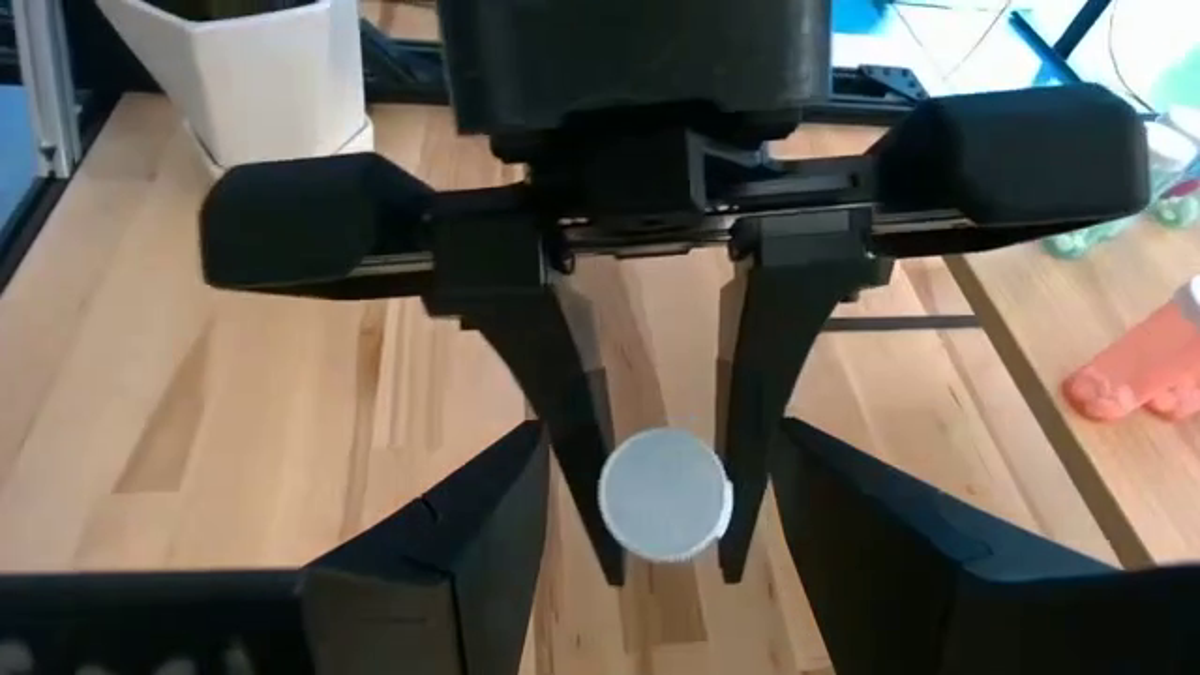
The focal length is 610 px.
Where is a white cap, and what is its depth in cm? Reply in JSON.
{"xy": [664, 484], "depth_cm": 12.0}
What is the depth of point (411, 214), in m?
0.125
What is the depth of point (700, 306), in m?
0.439
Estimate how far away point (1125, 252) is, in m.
0.304
